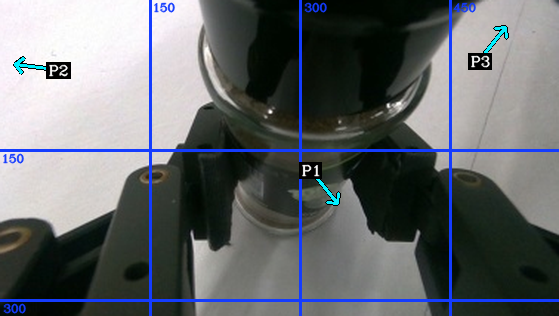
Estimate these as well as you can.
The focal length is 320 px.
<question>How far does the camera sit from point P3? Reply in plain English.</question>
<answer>From the viewpoint of this photo, point P3 is 173 millimeters away.</answer>
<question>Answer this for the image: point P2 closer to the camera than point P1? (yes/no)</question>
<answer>no</answer>
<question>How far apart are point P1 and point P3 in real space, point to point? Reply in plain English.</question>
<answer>The segment joining point P1 and point P3 has a length of 139 millimeters.</answer>
